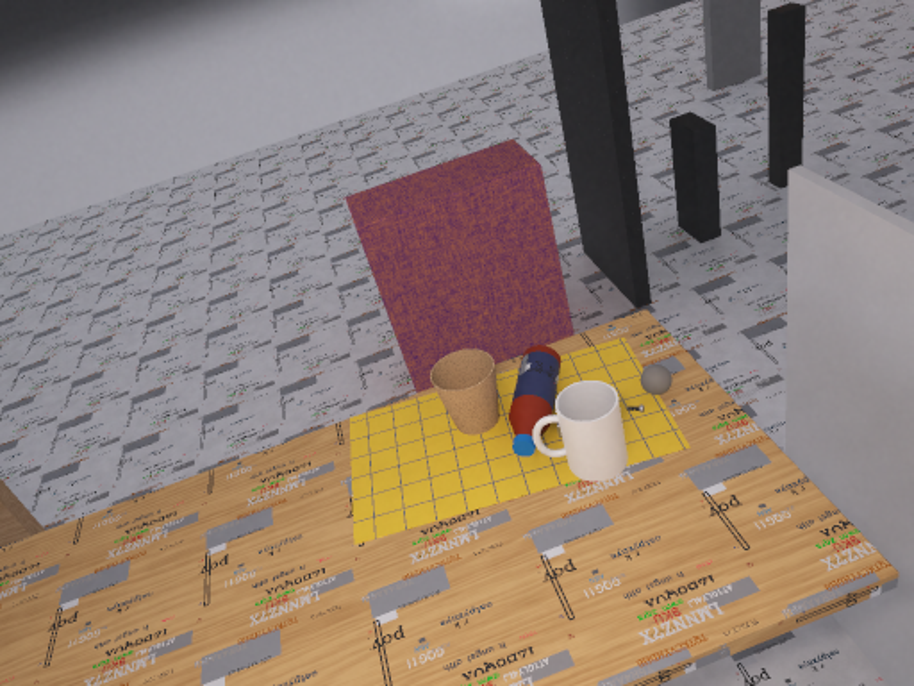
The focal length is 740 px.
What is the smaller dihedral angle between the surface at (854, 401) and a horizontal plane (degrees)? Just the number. 90
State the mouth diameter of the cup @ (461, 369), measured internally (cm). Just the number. 8.9
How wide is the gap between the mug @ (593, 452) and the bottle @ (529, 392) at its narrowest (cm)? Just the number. 1.2
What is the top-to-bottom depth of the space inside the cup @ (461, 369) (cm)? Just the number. 9.2
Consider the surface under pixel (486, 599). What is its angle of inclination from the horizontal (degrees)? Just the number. 0
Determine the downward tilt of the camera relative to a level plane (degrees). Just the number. 35
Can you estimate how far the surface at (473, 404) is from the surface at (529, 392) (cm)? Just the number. 7.8
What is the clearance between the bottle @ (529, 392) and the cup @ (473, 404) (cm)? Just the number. 2.2
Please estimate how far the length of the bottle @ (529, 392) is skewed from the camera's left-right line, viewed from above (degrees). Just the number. 77
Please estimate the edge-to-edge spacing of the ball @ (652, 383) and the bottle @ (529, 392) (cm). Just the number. 11.7
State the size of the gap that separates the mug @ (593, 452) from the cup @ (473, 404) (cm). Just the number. 10.4
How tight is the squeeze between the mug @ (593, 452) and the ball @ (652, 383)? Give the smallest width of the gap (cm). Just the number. 8.9
